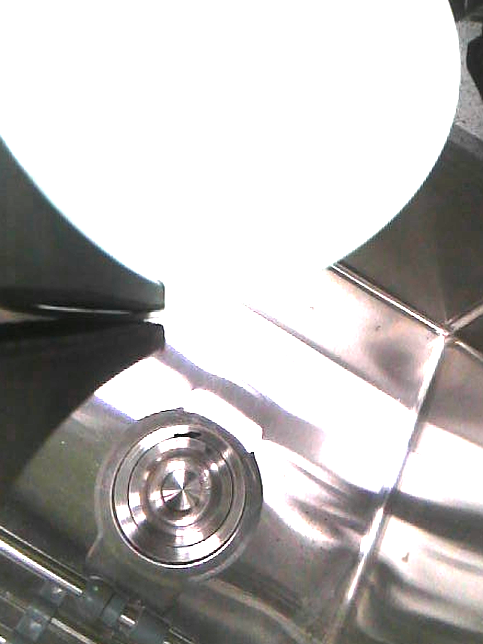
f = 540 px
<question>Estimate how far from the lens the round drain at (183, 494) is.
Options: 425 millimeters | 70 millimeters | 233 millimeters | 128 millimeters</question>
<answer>425 millimeters</answer>
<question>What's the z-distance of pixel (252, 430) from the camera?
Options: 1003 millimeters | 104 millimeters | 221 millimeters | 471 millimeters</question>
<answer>471 millimeters</answer>
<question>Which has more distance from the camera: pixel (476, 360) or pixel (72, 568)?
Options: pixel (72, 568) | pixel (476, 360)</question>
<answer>pixel (476, 360)</answer>
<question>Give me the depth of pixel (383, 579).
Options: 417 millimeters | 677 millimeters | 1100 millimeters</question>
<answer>417 millimeters</answer>
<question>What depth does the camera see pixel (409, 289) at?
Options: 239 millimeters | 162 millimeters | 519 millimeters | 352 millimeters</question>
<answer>519 millimeters</answer>
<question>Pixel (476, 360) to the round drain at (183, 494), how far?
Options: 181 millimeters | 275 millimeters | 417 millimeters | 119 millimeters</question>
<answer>275 millimeters</answer>
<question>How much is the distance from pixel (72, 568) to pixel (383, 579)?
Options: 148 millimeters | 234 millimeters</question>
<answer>234 millimeters</answer>
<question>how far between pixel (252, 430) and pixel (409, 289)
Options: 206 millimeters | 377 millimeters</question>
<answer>206 millimeters</answer>
